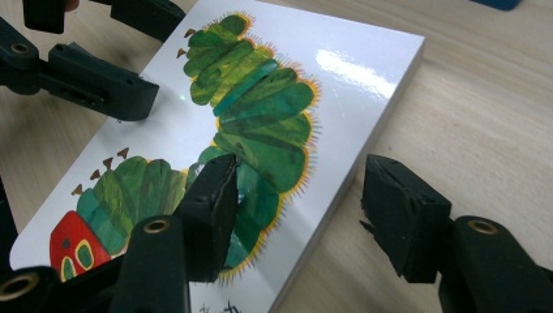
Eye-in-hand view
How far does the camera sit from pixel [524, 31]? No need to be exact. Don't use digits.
twelve centimetres
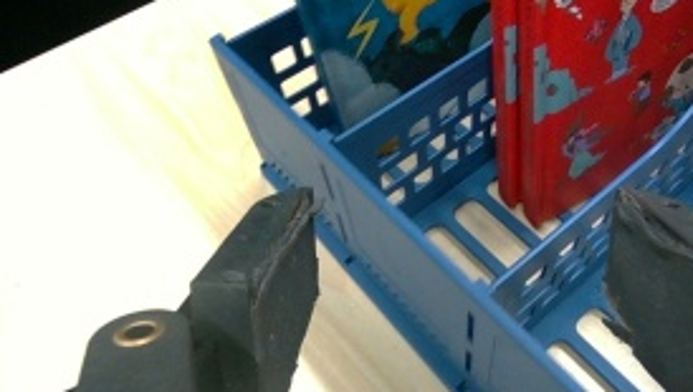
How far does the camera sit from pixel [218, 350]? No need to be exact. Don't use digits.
seven centimetres
